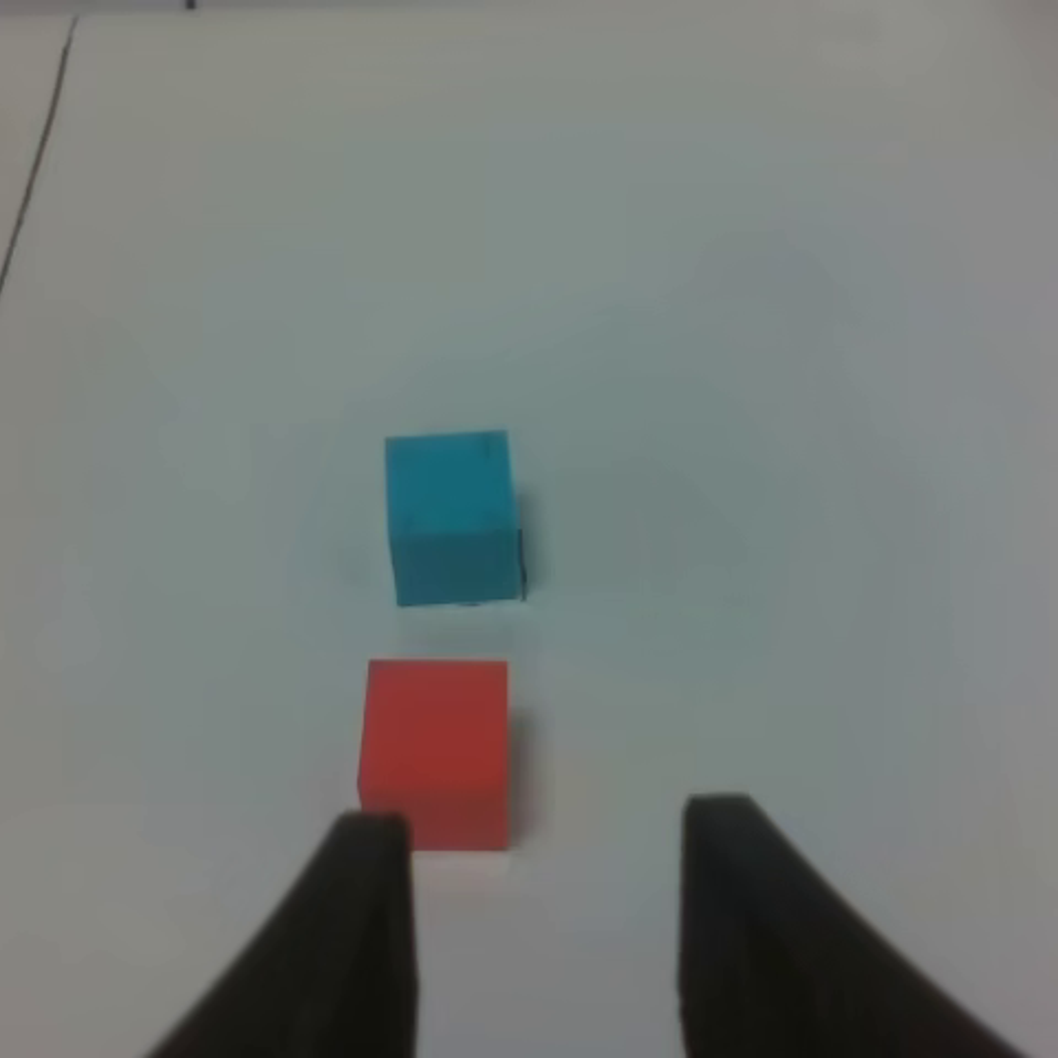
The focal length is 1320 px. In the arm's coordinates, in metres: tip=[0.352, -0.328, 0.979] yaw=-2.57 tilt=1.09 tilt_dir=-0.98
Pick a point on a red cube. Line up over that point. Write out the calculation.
Red cube: pixel (433, 752)
Going straight down, the gripper lands: below the picture
Offset right in the picture ≈ -0.025 m
Offset up in the picture ≈ 0.136 m
Picture right, in the arm's axes = (cos(yaw), sin(yaw)) = (cos(-2.57), sin(-2.57)) = (-0.841, -0.541)
Picture up, in the arm's axes = (-sin(yaw), cos(yaw)) = (0.541, -0.841)
Move = offset right × picture right + offset up × picture up = -0.025 × (-0.841, -0.541) + 0.136 × (0.541, -0.841) = (0.095, -0.101) m
New position = tip + move = (0.352, -0.328) + (0.095, -0.101) = (0.447, -0.429) m
Distance to move = √(0.095² + (-0.101)²) = 0.139 m
Lined up to begin with (within 0.02 m)? 0.139 ≥ 0.02, so no
